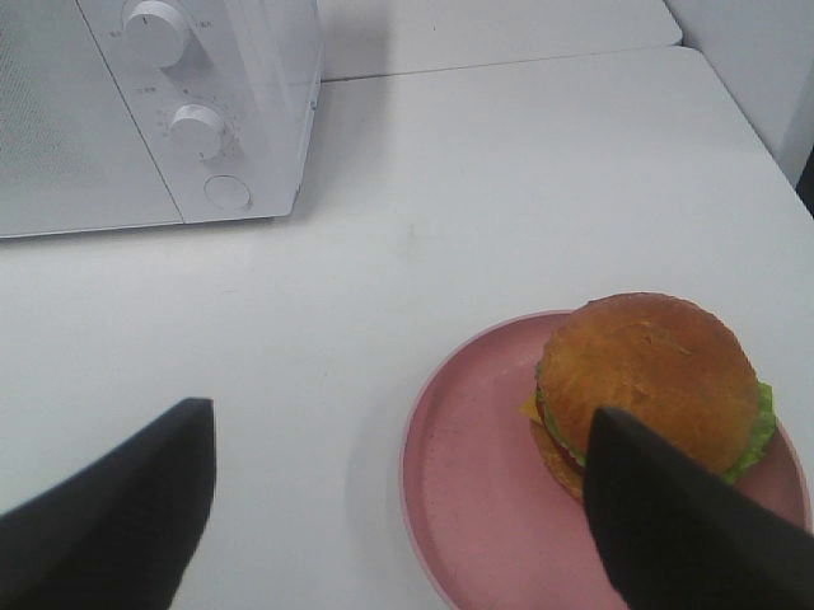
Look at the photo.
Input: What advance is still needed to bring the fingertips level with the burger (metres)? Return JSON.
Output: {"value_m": 0.151}
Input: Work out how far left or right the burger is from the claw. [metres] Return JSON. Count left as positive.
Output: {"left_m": -0.110}
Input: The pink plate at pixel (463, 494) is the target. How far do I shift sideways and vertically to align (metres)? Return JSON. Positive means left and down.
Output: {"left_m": -0.035, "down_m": 0.166}
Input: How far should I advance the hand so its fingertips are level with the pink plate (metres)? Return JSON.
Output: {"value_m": 0.188}
